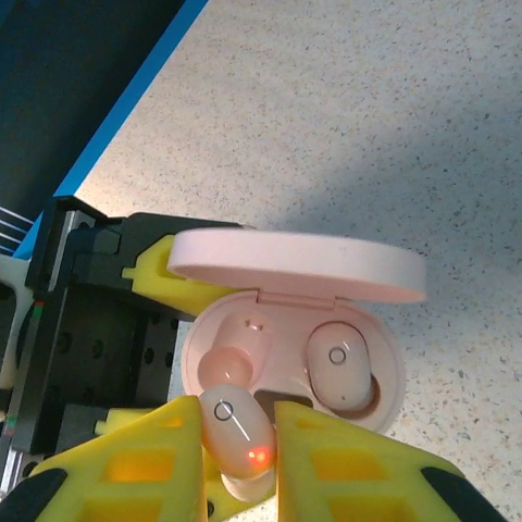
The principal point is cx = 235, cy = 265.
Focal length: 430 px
- Determine the vector, in m, from the camera's origin to the lid, with components along x forward, y right, z up.
= (0.080, 0.017, 0.000)
- Find the earbud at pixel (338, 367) in the camera frame (x forward, y right, z up) and report its coordinates in m.
= (0.104, 0.025, -0.025)
